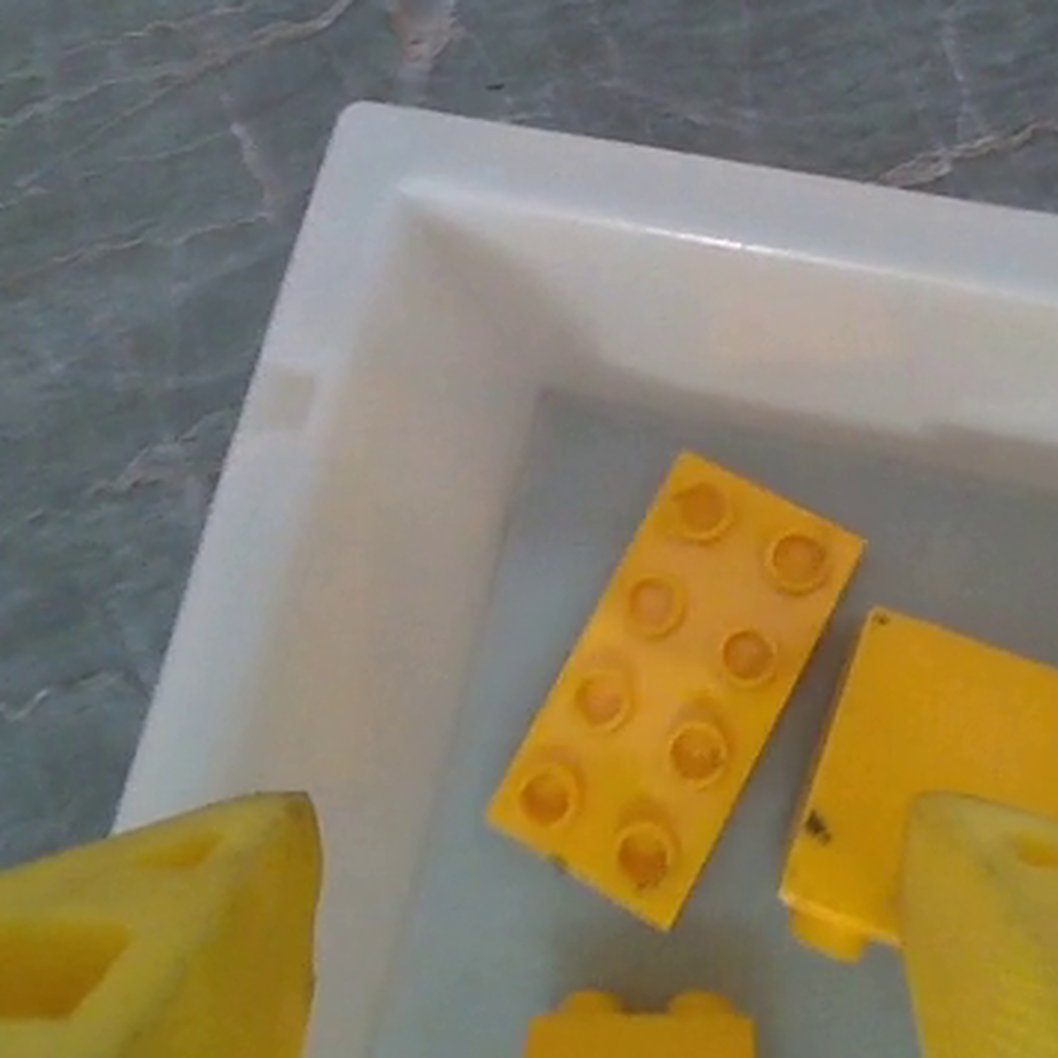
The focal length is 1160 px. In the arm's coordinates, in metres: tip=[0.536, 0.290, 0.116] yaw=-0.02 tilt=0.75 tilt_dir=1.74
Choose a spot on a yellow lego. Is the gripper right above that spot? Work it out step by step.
Yellow lego: pixel (668, 697)
Spot straight below the gripper: (704, 808)
Gap right in the image ~ -0.005 m
Gap up in the image ~ 0.015 m
Image right, in the arm's axes = (cos(yaw), sin(yaw)) = (cos(-0.02), sin(-0.02)) = (1.000, -0.020)
Image up, in the arm's axes = (-sin(yaw), cos(yaw)) = (0.020, 1.000)
Move = gap right * image right + gap up * image up = -0.005 * (1.000, -0.020) + 0.015 * (0.020, 1.000) = (-0.005, 0.015) m
Goal = tip + move = (0.536, 0.290) + (-0.005, 0.015) = (0.531, 0.305) m
Distance to move = sqrt((-0.005)**2 + 0.015**2) = 0.016 m
Lined up (within 0.02 m)? 0.016 < 0.02, so yes
